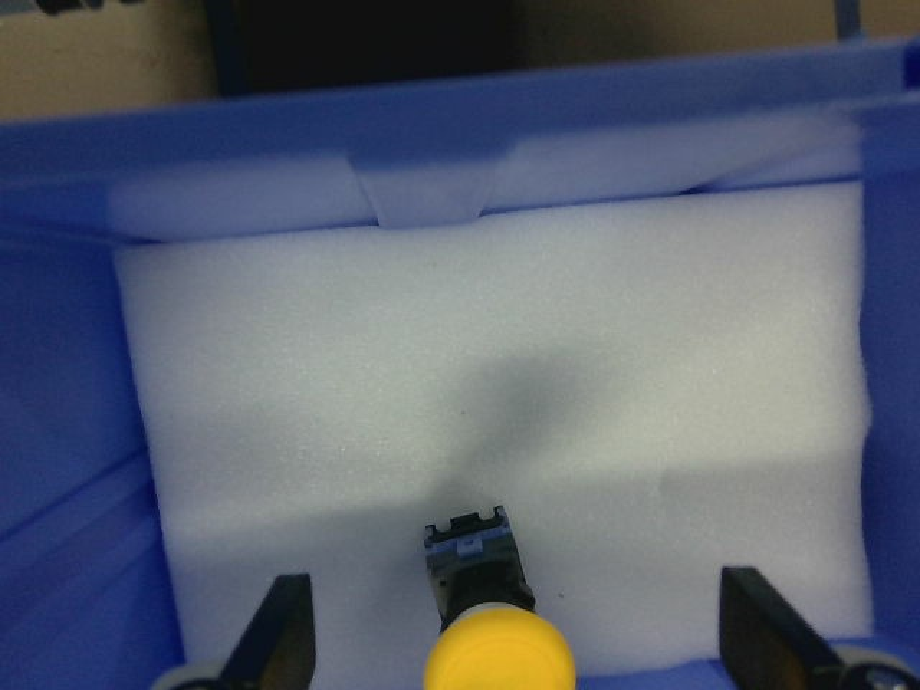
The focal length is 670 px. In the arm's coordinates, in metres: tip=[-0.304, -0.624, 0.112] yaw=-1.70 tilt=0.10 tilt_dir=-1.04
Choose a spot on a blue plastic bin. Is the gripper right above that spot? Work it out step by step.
Blue plastic bin: pixel (449, 151)
Where the gripper would land: (478, 492)
Offset right in the picture ≈ -0.014 m
Offset up in the picture ≈ 0.095 m
Picture right, in the arm's axes = (cos(yaw), sin(yaw)) = (cos(-1.70), sin(-1.70)) = (-0.129, -0.992)
Picture up, in the arm's axes = (-sin(yaw), cos(yaw)) = (0.992, -0.129)
Move = offset right · picture right + offset up · picture up = -0.014 · (-0.129, -0.992) + 0.095 · (0.992, -0.129) = (0.096, 0.002) m
Target = tip + move = (-0.304, -0.624) + (0.096, 0.002) = (-0.208, -0.622) m
Length of the move = √(0.096² + 0.002²) = 0.096 m
Lined up (within 0.02 m)? 0.096 ≥ 0.02, so no
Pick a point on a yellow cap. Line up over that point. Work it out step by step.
Yellow cap: pixel (496, 647)
Where the gripper would land: (478, 492)
Offset right in the picture ≈ -0.004 m
Offset up in the picture ≈ -0.016 m
Picture right, in the arm's axes = (cos(yaw), sin(yaw)) = (cos(-1.70), sin(-1.70)) = (-0.129, -0.992)
Picture up, in the arm's axes = (-sin(yaw), cos(yaw)) = (0.992, -0.129)
Move = offset right · picture right + offset up · picture up = -0.004 · (-0.129, -0.992) + (-0.016) · (0.992, -0.129) = (-0.015, 0.006) m
Target = tip + move = (-0.304, -0.624) + (-0.015, 0.006) = (-0.319, -0.618) m
Length of the move = √((-0.015)² + 0.006²) = 0.016 m
Already lined up (within 0.02 m)? 0.016 < 0.02, so yes
